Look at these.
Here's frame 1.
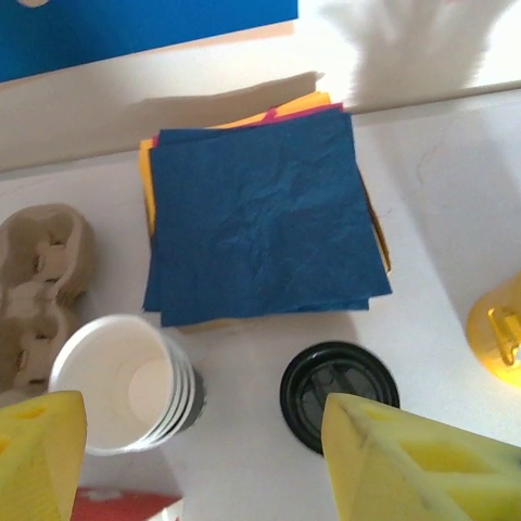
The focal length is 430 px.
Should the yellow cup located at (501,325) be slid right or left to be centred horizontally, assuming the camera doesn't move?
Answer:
left
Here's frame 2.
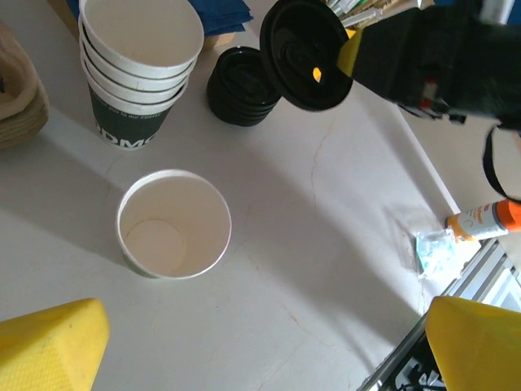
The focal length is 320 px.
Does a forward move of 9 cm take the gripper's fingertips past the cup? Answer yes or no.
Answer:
no
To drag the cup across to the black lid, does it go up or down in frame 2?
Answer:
up
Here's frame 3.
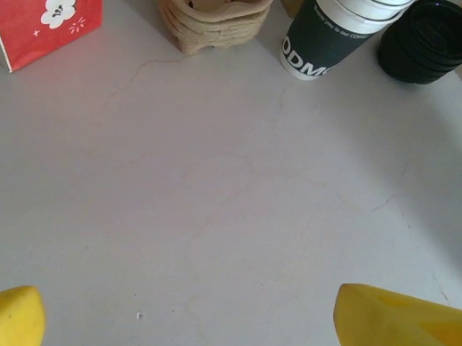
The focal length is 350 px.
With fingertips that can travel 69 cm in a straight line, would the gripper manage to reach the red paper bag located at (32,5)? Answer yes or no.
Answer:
yes
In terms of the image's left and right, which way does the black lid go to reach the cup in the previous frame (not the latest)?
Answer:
left
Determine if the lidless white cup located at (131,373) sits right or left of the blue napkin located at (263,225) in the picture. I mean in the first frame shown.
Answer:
left
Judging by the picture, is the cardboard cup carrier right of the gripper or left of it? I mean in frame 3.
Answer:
right
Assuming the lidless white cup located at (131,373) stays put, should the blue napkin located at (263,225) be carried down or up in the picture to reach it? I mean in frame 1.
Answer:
down
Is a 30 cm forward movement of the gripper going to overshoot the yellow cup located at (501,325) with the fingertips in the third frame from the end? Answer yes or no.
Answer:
yes
